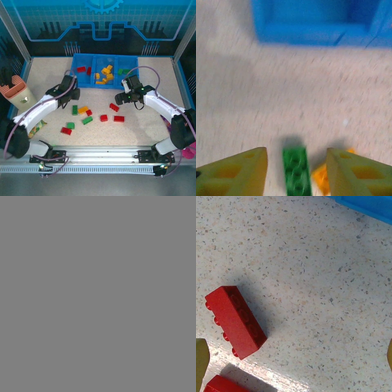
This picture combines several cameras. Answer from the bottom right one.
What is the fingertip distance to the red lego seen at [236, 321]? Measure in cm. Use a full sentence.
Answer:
The separation between the fingertips and the red lego seen at [236, 321] measures 8.7 cm.
